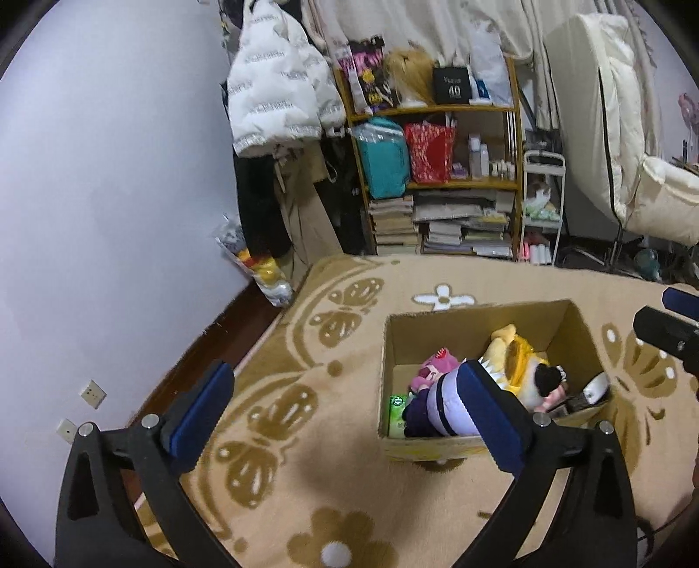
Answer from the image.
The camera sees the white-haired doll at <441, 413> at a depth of 8.1 in.
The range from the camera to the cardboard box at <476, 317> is 11.2 in.
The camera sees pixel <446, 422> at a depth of 7.9 in.
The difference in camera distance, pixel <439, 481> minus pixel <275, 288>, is -40.0 in.
